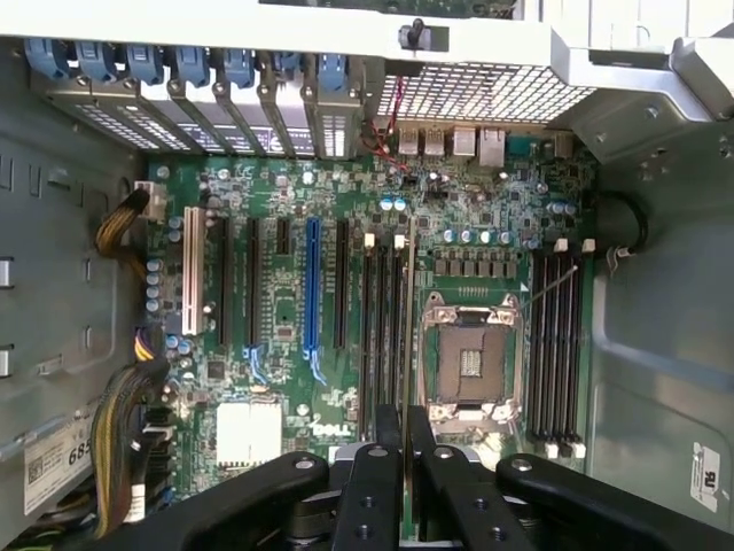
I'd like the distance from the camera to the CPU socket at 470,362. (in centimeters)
32.8 cm

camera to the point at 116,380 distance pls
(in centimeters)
23.8 cm

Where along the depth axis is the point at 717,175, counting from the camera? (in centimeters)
22.2 cm

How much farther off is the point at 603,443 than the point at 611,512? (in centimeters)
23.4 cm

